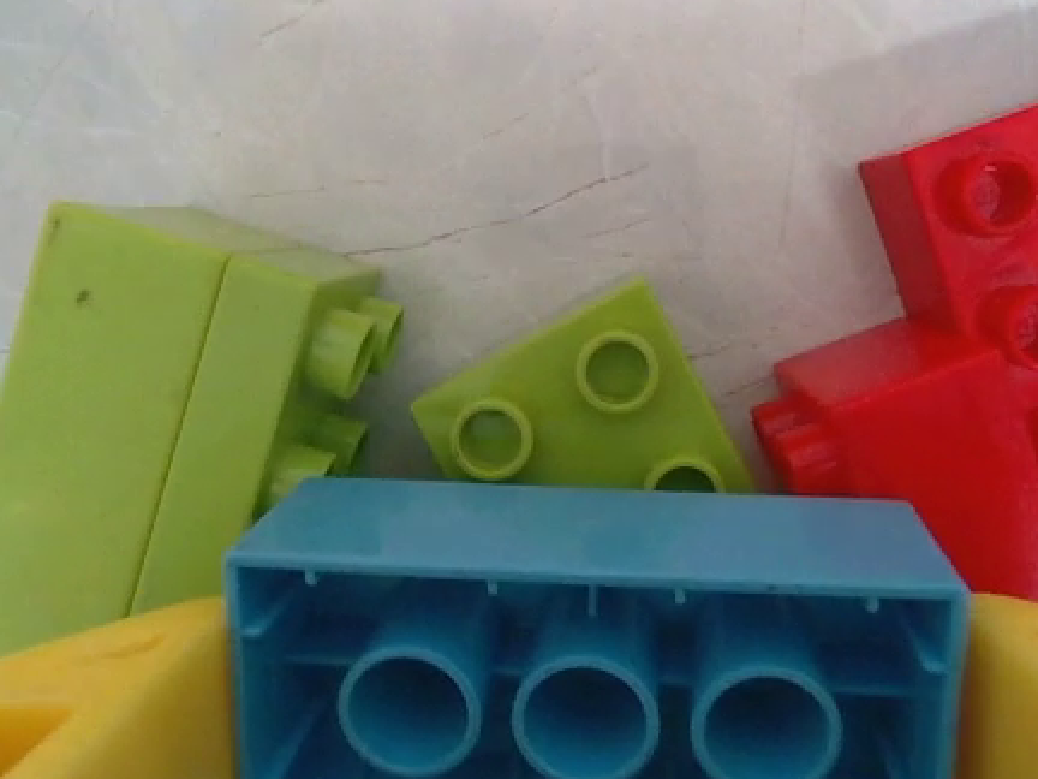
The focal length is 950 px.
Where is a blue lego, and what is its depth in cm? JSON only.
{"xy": [505, 672], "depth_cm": 8.3}
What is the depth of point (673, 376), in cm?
10.8
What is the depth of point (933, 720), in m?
0.079
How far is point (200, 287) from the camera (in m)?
0.096
